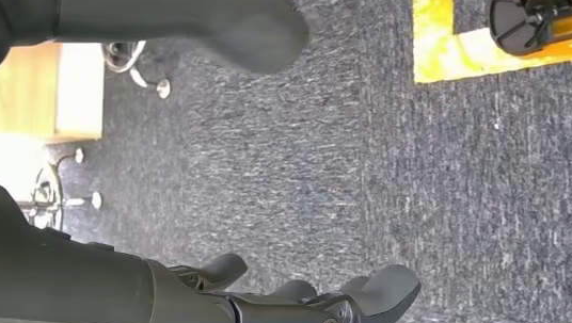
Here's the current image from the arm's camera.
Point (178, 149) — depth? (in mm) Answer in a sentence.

In this image, the depth of point (178, 149) is roughly 650 millimeters.

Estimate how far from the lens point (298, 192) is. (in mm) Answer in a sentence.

From where the picture was taken, point (298, 192) is about 491 millimeters away.

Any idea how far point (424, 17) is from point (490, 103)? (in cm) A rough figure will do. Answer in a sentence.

The 3D distance between point (424, 17) and point (490, 103) comes to 10 centimeters.

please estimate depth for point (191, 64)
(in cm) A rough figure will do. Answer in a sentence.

Point (191, 64) sits 63 centimeters from the camera.

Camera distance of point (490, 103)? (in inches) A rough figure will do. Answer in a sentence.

From where the picture was taken, point (490, 103) is about 14 inches away.

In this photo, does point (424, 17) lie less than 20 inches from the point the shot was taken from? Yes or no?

Yes

